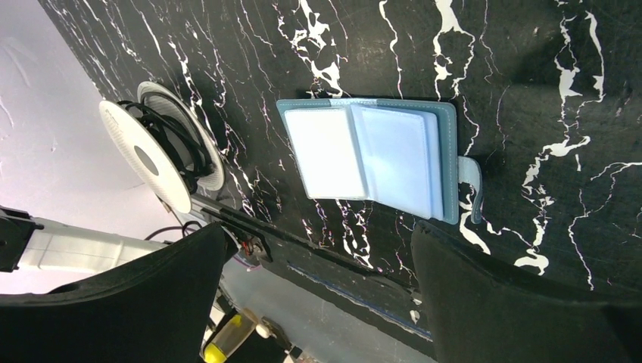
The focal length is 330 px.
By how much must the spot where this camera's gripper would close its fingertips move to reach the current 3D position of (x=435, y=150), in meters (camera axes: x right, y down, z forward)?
(0.080, -0.043, 0.076)

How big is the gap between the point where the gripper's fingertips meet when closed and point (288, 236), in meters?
0.358

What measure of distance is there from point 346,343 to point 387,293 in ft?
0.875

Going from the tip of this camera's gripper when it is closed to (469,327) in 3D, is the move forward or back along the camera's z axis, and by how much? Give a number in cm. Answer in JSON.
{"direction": "back", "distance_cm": 5.9}

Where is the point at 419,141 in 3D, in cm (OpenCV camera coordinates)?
(6.8, -3.1, 22.9)

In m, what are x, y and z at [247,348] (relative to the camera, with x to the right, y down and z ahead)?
(-0.226, 0.498, 0.994)

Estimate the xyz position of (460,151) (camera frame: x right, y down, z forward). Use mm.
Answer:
(97, -23, 228)

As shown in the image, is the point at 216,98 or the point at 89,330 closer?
the point at 89,330

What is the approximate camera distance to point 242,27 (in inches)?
11.39

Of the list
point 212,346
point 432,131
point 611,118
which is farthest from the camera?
point 212,346

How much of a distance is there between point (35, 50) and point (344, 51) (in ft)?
2.148

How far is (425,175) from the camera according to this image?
0.245 metres

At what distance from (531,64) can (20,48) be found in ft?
2.548

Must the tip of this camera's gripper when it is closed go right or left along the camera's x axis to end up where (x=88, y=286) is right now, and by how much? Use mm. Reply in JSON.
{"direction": "left", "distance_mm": 53}

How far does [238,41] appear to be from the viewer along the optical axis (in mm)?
304

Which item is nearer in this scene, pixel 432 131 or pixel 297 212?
pixel 432 131

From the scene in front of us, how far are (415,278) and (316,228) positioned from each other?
0.137m

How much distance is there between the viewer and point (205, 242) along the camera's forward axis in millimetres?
121

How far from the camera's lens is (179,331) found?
0.327 ft

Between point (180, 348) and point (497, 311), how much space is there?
0.297ft

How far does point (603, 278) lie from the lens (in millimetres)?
217

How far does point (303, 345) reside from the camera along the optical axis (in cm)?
85.3

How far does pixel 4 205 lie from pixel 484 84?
811 mm

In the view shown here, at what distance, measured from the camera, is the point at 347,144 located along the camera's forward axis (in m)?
0.275

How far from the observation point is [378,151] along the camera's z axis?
0.265 metres

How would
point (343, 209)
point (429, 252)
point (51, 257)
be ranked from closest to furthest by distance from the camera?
point (429, 252)
point (343, 209)
point (51, 257)

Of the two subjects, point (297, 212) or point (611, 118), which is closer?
point (611, 118)
